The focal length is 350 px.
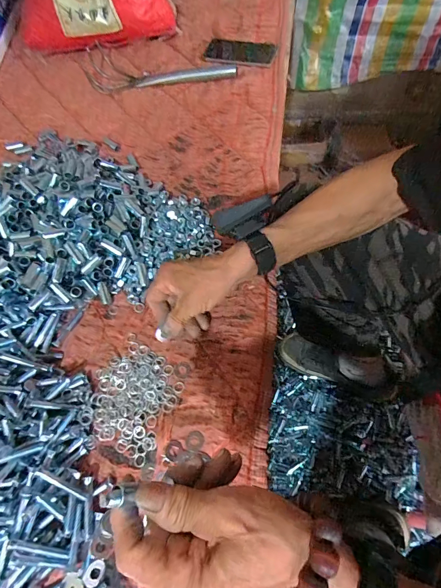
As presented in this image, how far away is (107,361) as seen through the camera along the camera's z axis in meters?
0.450

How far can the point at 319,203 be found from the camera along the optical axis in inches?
15.73

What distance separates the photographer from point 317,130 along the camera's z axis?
49.27 inches

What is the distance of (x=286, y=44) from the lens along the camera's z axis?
76.5cm

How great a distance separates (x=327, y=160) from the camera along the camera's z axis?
1184 millimetres

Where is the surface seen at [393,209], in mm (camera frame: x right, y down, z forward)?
(200, -97, 404)

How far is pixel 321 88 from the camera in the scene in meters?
1.079

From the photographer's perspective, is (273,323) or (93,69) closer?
(273,323)

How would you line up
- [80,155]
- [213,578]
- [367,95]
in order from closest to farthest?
[213,578]
[80,155]
[367,95]

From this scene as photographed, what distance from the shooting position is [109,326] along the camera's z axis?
474mm

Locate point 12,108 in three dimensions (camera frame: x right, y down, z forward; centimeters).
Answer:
(-40.5, -36.1, 68.2)

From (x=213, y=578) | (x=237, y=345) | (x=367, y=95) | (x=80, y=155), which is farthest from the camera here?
(x=367, y=95)

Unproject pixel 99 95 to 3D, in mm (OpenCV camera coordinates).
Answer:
(-241, -393, 692)

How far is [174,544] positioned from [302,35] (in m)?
1.137

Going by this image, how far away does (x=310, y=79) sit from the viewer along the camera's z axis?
1.051 metres

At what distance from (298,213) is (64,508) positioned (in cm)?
40.4

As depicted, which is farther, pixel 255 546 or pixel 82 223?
pixel 82 223

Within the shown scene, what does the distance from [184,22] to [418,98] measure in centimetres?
73.8

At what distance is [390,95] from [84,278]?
1.108 meters

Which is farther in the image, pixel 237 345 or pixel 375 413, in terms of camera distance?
pixel 375 413

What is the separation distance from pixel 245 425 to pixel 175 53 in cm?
75.4

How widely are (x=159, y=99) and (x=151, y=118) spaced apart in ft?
0.189

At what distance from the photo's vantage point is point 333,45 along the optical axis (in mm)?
967
